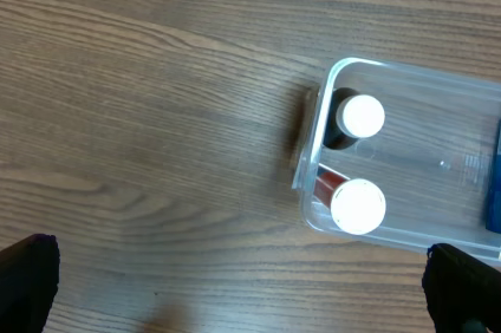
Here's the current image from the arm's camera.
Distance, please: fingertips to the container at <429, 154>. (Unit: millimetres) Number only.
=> 344
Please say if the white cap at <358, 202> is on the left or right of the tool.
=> right
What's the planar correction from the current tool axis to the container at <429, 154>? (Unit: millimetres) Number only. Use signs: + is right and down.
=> 189, 125
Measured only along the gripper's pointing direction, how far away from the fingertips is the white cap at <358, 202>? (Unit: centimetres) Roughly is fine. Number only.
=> 11
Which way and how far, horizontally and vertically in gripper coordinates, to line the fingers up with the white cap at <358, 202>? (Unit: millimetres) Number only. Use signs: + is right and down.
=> 69, 68
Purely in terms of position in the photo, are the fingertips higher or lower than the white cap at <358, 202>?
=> lower
